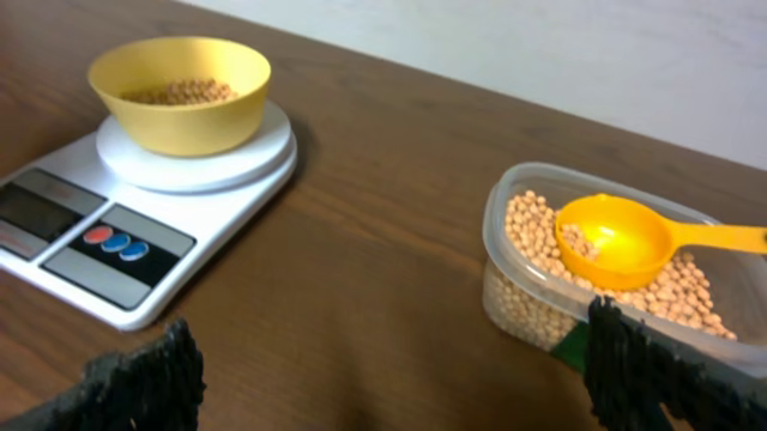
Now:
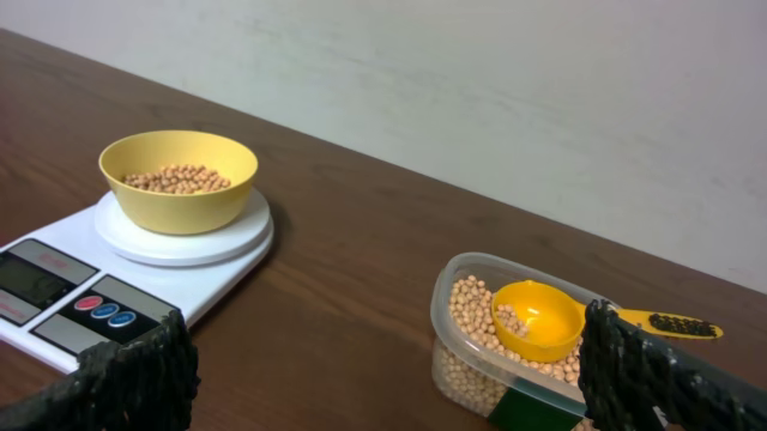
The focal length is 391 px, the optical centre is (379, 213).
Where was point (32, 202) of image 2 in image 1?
[40, 131]
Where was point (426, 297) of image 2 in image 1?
[472, 218]
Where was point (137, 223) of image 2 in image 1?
[142, 145]
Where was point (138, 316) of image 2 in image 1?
[151, 248]
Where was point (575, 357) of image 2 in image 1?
[659, 285]
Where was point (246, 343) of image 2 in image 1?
[272, 273]
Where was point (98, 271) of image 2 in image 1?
[106, 200]
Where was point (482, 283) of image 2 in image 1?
[542, 199]
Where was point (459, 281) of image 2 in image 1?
[515, 198]
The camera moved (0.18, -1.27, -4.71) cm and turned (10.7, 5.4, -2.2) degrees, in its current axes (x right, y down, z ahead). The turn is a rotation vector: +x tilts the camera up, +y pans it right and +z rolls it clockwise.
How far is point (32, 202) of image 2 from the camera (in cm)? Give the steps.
In image 1: (40, 131)
Lens distortion: small
Corrected for the turn = (40, 131) rotated by (-10.7, -5.4, 2.2) degrees = (-18, 187)
Disparity in x = -18 - 32 = -50 px
Pixels from centre = -18 - 379 = -397 px
Depth = (focal length * move right - pixels from centre * move ahead) / disparity = (391 * 0.18 - (-397) * (-4.71)) / (-50) = (70.38 - 1869.87) / (-50) = -1799.49 / (-50) = 36.0 cm
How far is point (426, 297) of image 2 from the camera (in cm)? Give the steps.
In image 1: (472, 218)
Lens distortion: small
Corrected for the turn = (472, 218) rotated by (-10.7, -5.4, 2.2) degrees = (434, 294)
Disparity in x = 434 - 426 = 8 px, too small to triangulate
Depth: about 37.4 cm
